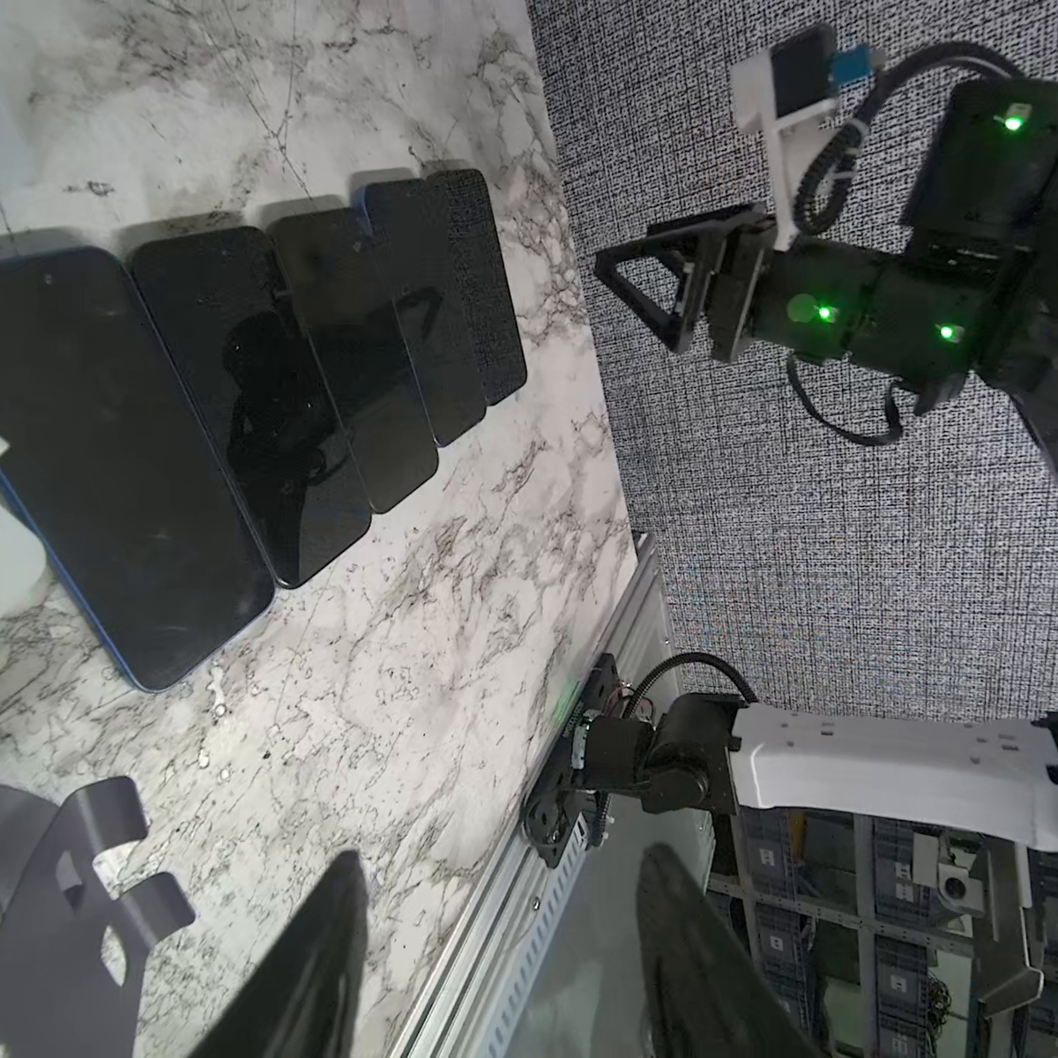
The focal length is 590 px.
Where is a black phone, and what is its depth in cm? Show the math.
Pixel: (49, 361)
Endpoints: (10, 502), (186, 399)
Size in the image = sqrt((186 - 10)^2 + (502 - 399)^2) = 204 px
True size ≈ 6.9 cm
Depth = focal length * true size / size in the image = 590 * 6.9 / 204 = 20.0 cm
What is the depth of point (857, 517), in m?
0.655
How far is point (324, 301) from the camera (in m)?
0.302
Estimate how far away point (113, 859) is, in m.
0.220
